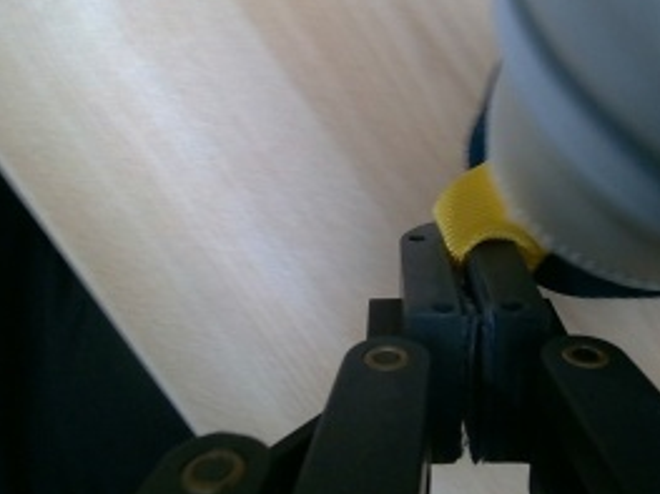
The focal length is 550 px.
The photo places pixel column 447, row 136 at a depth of 15 cm.
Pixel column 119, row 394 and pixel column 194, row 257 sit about 5 cm from each other.
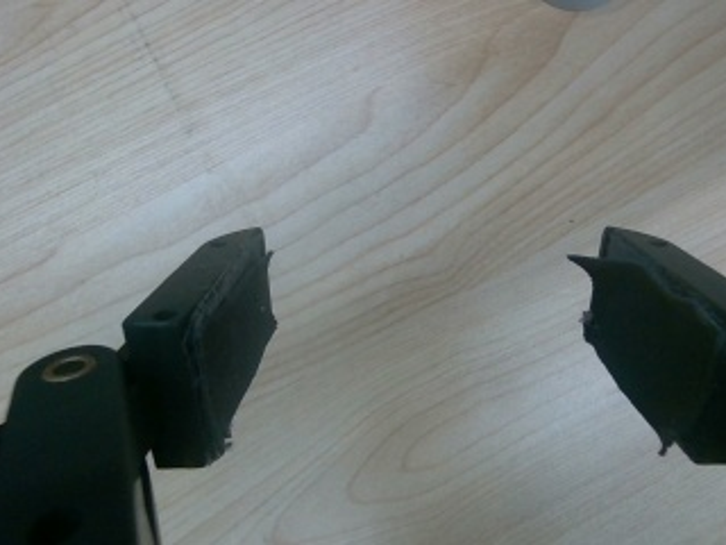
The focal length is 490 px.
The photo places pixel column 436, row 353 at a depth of 18 cm.
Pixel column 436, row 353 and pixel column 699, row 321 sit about 11 cm from each other.
